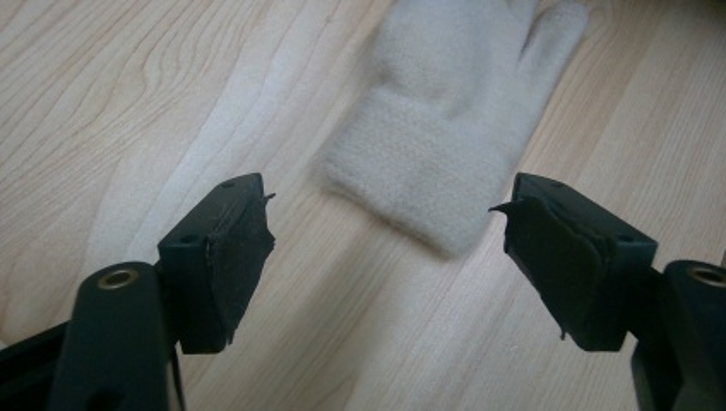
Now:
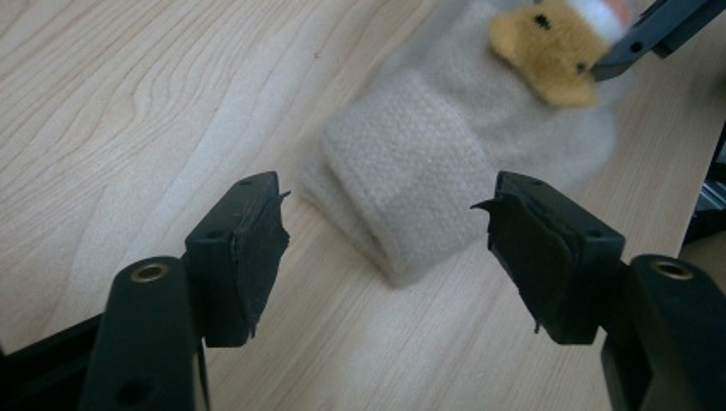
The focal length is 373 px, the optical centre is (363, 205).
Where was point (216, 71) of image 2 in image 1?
[226, 39]
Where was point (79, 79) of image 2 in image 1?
[90, 54]
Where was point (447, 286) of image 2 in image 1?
[476, 255]
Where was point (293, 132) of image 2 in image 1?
[307, 99]
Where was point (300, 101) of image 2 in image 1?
[313, 67]
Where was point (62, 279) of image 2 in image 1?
[80, 253]
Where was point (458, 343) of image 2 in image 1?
[489, 314]
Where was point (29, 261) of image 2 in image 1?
[48, 235]
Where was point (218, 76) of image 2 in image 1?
[228, 44]
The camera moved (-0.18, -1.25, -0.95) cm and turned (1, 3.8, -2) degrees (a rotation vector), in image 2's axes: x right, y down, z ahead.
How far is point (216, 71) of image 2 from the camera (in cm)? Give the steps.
Same point in image 1: (226, 39)
Lens distortion: small
Without the rotation = (226, 39) rotated by (-1, -3.8, 2) degrees = (204, 37)
Parallax in y = 37 − 71 = -34 px
Pixels from centre = 37 − 205 = -168 px
Depth = (focal length × move down − pixels from centre × move ahead) ÷ parallax = (373 × (-1.25) − (-168) × (-0.95)) ÷ (-34) = (-466.25 − 159.6) ÷ (-34) = -625.85 ÷ (-34) = 18.4 cm
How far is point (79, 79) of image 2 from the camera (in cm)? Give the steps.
Same point in image 1: (90, 54)
Lens distortion: small
Without the rotation = (90, 54) rotated by (-1, -3.8, 2) degrees = (58, 44)
Parallax in y = 44 − 79 = -35 px
Pixels from centre = 44 − 205 = -161 px
Depth = (focal length × move down − pixels from centre × move ahead) ÷ parallax = (373 × (-1.25) − (-161) × (-0.95)) ÷ (-35) = (-466.25 − 152.95) ÷ (-35) = -619.2 ÷ (-35) = 17.7 cm
